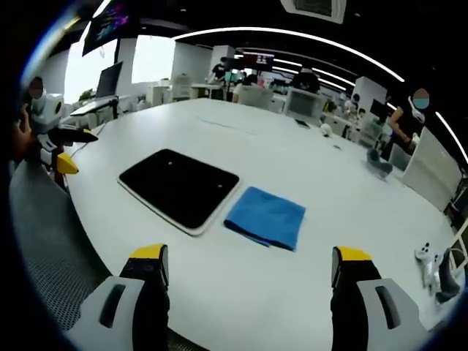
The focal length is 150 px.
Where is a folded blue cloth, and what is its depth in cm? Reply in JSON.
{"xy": [267, 216], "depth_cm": 23.4}
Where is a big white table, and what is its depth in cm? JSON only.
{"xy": [308, 183], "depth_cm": 35.1}
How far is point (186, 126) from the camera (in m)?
0.537
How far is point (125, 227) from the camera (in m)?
0.172
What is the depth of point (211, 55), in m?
5.131
